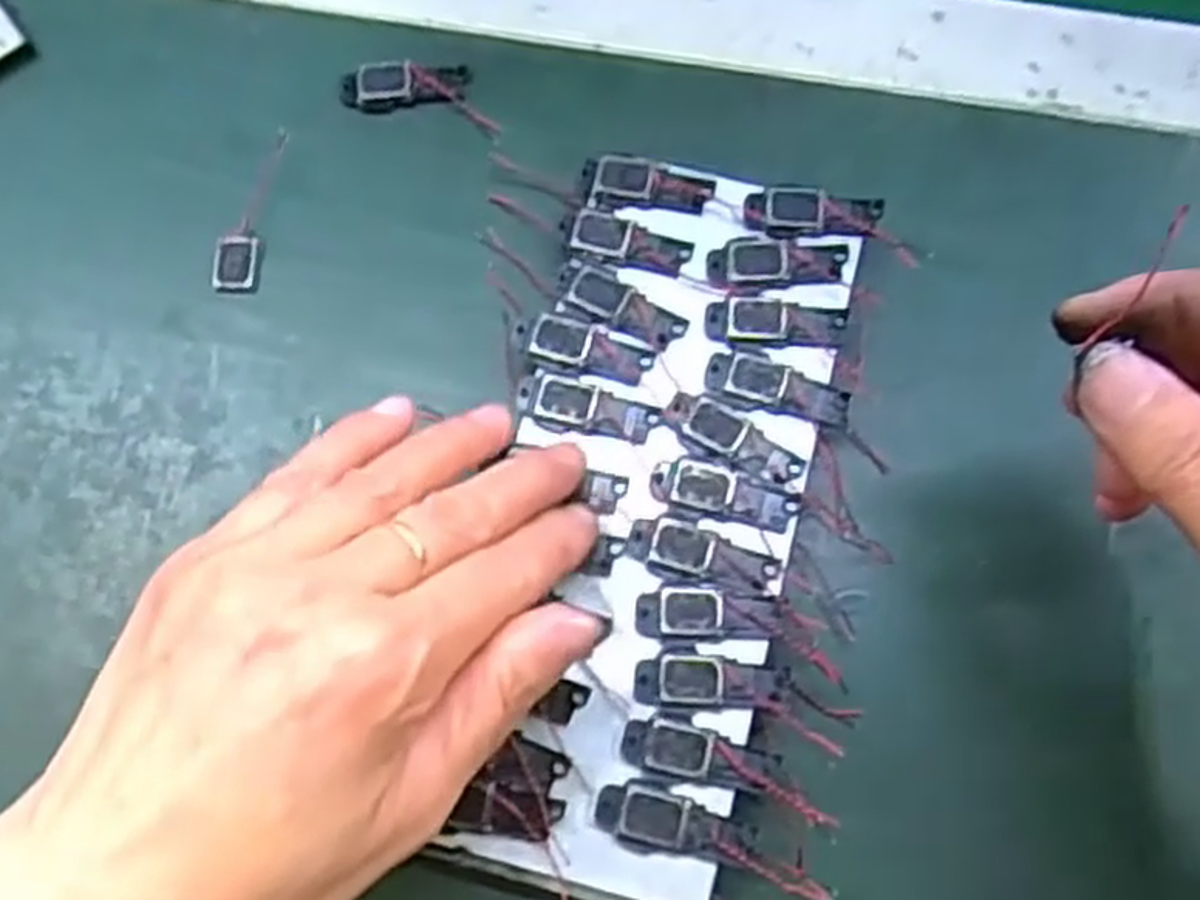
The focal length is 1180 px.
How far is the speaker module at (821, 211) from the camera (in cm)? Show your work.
Edge pixels: (742, 206), (883, 213)
Real size ≈ 4.1 cm
Size in pixels = sqrt((883 - 742)^2 + (213 - 206)^2) = 141 px
Depth = focal length * real size / size in pixels = 1180 * 4.1 / 141 = 34.3 cm
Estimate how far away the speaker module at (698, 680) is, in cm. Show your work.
Edge pixels: (634, 679), (781, 686)
Real size ≈ 3.9 cm
Size in pixels = sqrt((781 - 634)^2 + (686 - 679)^2) = 147 px
Depth = focal length * real size / size in pixels = 1180 * 3.9 / 147 = 31.3 cm
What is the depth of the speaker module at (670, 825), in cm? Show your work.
Edge pixels: (595, 804), (747, 842)
Real size ≈ 3.9 cm
Size in pixels = sqrt((747 - 595)^2 + (842 - 804)^2) = 157 px
Depth = focal length * real size / size in pixels = 1180 * 3.9 / 157 = 29.3 cm
